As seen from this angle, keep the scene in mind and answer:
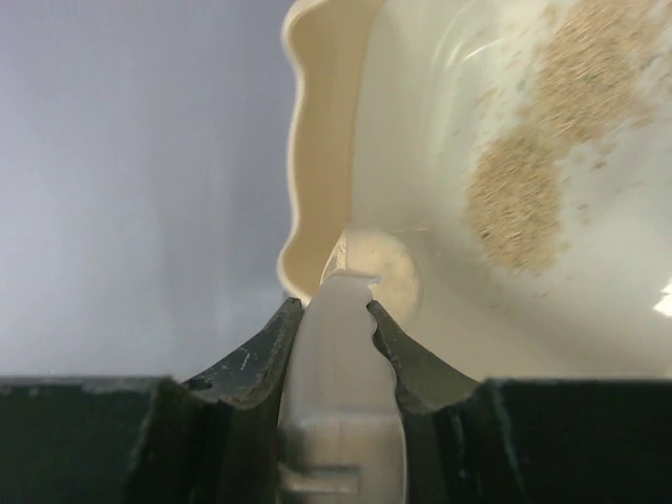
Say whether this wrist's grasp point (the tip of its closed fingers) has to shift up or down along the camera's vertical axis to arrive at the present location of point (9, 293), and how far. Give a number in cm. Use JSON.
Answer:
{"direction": "down", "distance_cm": 4.1}

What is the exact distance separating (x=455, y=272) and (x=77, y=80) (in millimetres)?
534

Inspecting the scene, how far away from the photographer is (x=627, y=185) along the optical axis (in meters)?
0.238

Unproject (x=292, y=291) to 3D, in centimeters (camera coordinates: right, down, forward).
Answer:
(-3.9, 2.8, 33.4)

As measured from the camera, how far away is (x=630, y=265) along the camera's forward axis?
240 millimetres

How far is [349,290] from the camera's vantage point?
14.6 cm

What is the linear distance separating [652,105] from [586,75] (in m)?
0.047

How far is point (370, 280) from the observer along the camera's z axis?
161 mm

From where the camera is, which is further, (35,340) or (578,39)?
(35,340)

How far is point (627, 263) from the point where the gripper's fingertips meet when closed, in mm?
196

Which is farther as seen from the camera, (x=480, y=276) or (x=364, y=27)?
(x=480, y=276)

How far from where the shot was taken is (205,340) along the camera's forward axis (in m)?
0.890

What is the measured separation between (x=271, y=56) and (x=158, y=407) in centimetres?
65.4

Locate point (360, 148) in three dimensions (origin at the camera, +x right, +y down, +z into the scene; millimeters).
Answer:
(19, -98, 374)

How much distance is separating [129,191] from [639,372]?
26.34 inches

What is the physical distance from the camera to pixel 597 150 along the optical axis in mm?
251

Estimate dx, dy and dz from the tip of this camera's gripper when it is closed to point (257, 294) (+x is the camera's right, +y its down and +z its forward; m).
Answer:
(-0.173, 0.061, 0.723)

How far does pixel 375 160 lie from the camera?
383mm

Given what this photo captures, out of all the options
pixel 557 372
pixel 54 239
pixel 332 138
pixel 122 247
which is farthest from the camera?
pixel 122 247

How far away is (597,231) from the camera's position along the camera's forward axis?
0.257m

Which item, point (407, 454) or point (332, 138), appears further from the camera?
point (332, 138)

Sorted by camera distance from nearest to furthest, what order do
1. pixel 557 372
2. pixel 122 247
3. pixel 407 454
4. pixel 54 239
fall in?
pixel 407 454 → pixel 557 372 → pixel 54 239 → pixel 122 247

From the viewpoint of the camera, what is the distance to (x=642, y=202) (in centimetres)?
23.2

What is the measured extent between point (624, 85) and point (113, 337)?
86.1 centimetres

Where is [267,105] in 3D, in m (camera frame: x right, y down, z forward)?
(-0.115, -0.238, 0.645)

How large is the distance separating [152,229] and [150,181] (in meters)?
0.089

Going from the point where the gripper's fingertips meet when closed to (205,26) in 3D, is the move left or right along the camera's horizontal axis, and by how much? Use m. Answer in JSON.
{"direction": "left", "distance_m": 0.181}
